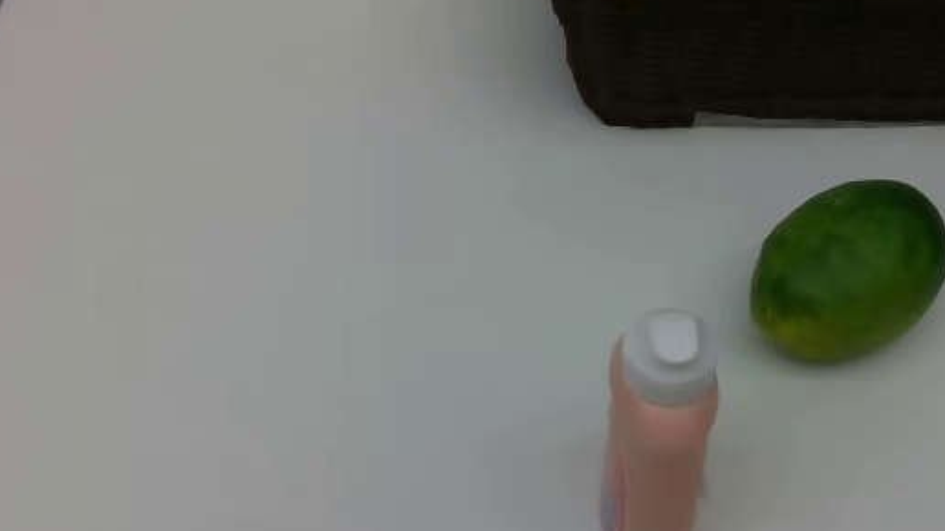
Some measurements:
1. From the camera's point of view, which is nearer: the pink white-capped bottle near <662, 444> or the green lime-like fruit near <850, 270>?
the pink white-capped bottle
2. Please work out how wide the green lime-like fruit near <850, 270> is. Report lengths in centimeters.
7.9cm
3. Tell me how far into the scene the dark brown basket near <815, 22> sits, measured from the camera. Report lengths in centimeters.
47.8cm
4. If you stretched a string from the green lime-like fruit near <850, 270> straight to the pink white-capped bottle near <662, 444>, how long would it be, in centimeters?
12.4cm
